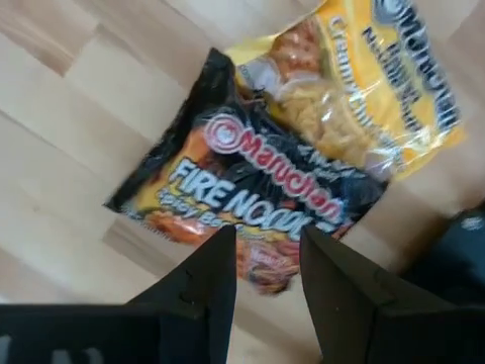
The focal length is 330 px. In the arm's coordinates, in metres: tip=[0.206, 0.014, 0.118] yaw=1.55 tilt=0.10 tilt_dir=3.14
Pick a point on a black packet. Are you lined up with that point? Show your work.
Black packet: pixel (245, 192)
Going straight down, the gripper lands at: (256, 179)
Gap right in the image: about -0.007 m
Gap up in the image: about -0.008 m
Image right, in the arm's axes = (cos(yaw), sin(yaw)) = (cos(1.55), sin(1.55)) = (0.021, 1.000)
Image up, in the arm's axes = (-sin(yaw), cos(yaw)) = (-1.000, 0.021)
Move = gap right * image right + gap up * image up = -0.007 * (0.021, 1.000) + (-0.008) * (-1.000, 0.021) = (0.008, -0.007) m
Target = tip + move = (0.206, 0.014) + (0.008, -0.007) = (0.214, 0.007) m
Distance to move = sqrt(0.008^2 + (-0.007)^2) = 0.011 m
Lined up (within 0.02 m)? 0.011 < 0.02, so yes
